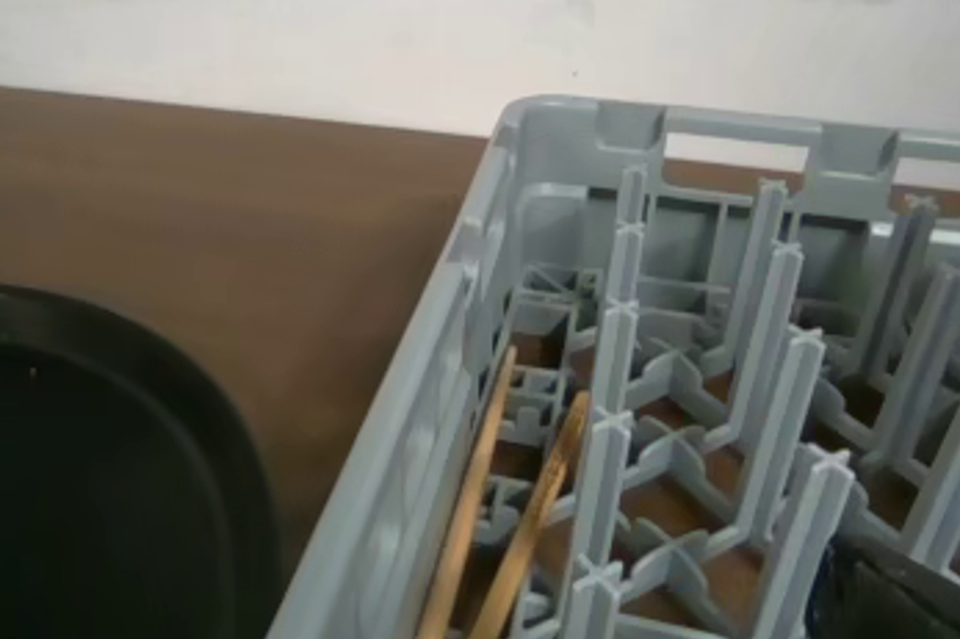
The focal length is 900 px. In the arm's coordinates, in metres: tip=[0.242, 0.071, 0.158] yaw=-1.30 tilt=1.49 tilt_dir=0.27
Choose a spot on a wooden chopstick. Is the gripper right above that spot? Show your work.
Wooden chopstick: pixel (432, 632)
Spot straight below the gripper: below the image
Error right in the image ≈ 0.017 m
Error up in the image ≈ 0.105 m
Image right, in the arm's axes = (cos(yaw), sin(yaw)) = (cos(-1.30), sin(-1.30)) = (0.267, -0.964)
Image up, in the arm's axes = (-sin(yaw), cos(yaw)) = (0.964, 0.267)
Move = error right × image right + error up × image up = 0.017 × (0.267, -0.964) + 0.105 × (0.964, 0.267) = (0.106, 0.012) m
New position = tip + move = (0.242, 0.071) + (0.106, 0.012) = (0.348, 0.083) m
Distance to move = √(0.106² + 0.012²) = 0.107 m
Lined up (within 0.02 m)? 0.107 ≥ 0.02, so no
